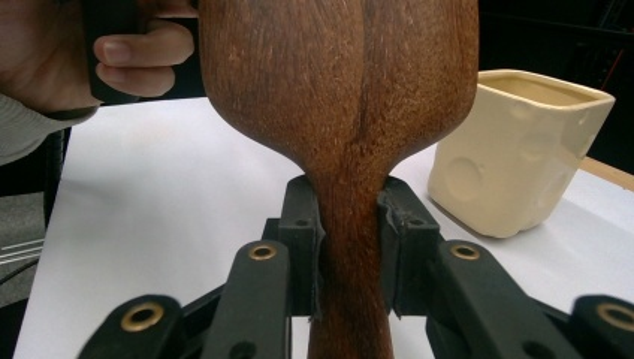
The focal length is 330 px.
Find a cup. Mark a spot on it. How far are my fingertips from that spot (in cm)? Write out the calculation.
Where the fingertips would meet: at (342, 198), depth ≈ 11.2 cm
Cup: at (509, 156), depth ≈ 21.2 cm
Forward = object depth - fingertip depth = 21.2 - 11.2 = 10.0 cm
Right of the fingertips ≈ 11.7 cm
Down from the fingertips ≈ -2.2 cm
Distance = √(forward² + right² + down²) = √(10.0² + 11.7² + (-2.2)²) = 15.5 cm
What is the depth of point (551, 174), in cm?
21.9
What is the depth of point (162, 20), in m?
0.168
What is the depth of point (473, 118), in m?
0.228
